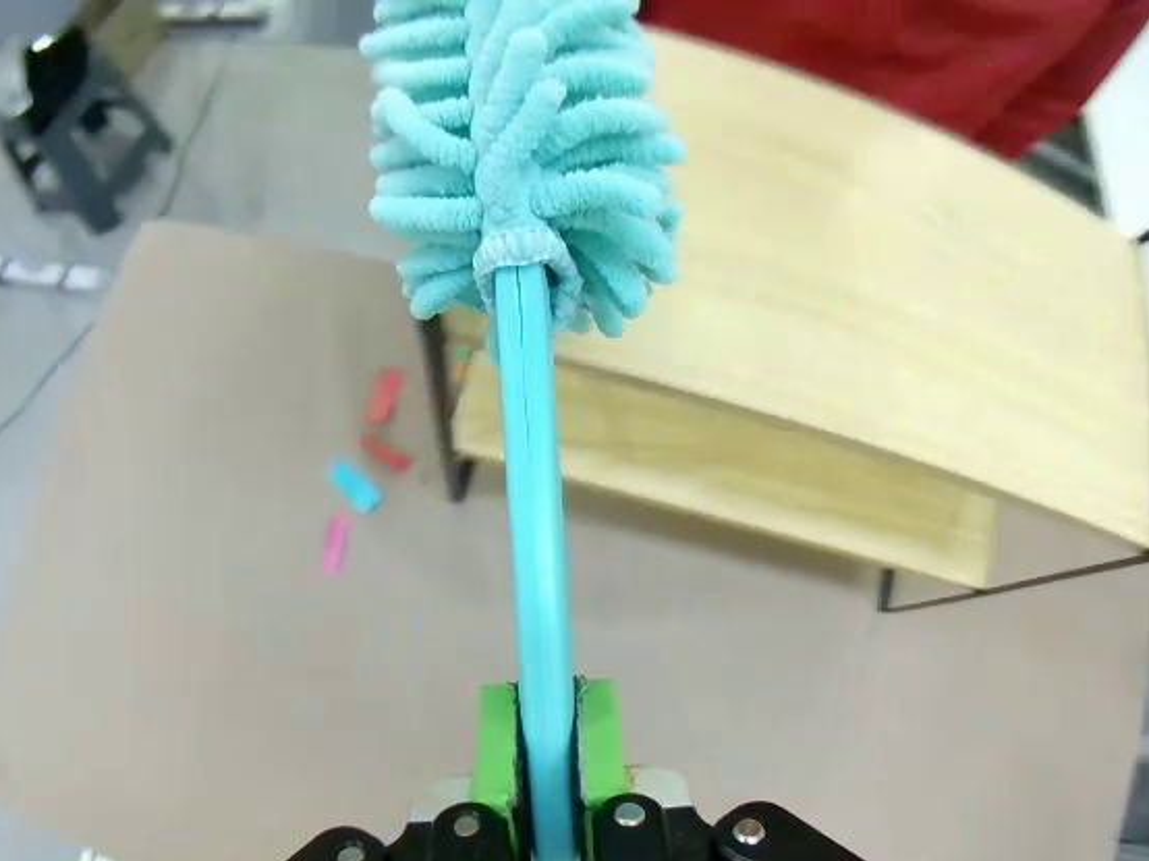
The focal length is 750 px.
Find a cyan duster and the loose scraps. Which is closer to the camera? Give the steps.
Cyan duster: pixel (531, 476), depth ≈ 12.7 cm
Loose scraps: pixel (357, 476), depth ≈ 63.5 cm
Compare the depths: 12.7 < 63.5
Closer to the camera: cyan duster
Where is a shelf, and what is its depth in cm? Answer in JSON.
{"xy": [824, 310], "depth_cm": 30.2}
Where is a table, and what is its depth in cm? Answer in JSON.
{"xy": [198, 623], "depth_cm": 60.8}
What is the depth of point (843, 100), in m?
0.325
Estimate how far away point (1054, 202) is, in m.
0.320
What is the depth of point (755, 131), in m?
0.319
